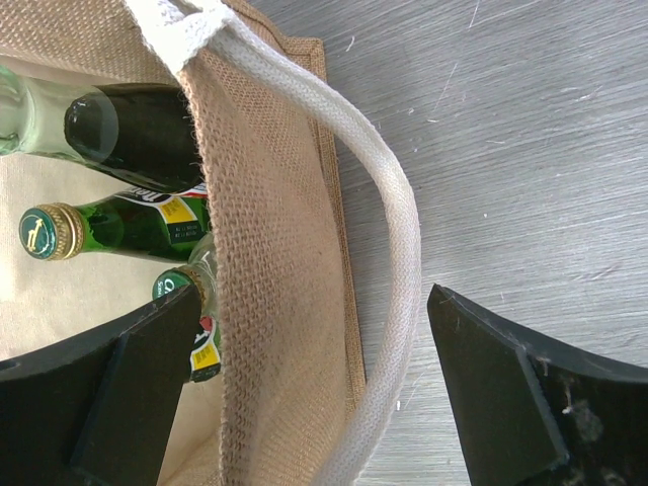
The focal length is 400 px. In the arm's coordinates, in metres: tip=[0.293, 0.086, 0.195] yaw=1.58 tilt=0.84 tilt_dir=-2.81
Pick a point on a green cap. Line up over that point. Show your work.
Green cap: at (51, 228)
Going straight down, the gripper lands at: (312, 295)
Offset right in the picture ≈ -0.127 m
Offset up in the picture ≈ 0.024 m
Picture right, in the arm's axes = (cos(yaw), sin(yaw)) = (cos(1.58), sin(1.58)) = (-0.009, 1.000)
Picture up, in the arm's axes = (-sin(yaw), cos(yaw)) = (-1.000, -0.009)
Move = offset right · picture right + offset up · picture up = -0.127 · (-0.009, 1.000) + 0.024 · (-1.000, -0.009) = (-0.023, -0.127) m
New position = tip + move = (0.293, 0.086) + (-0.023, -0.127) = (0.270, -0.041) m
Distance to move = √((-0.023)² + (-0.127)²) = 0.129 m
Lined up already (within 0.02 m)? 0.129 ≥ 0.02, so no
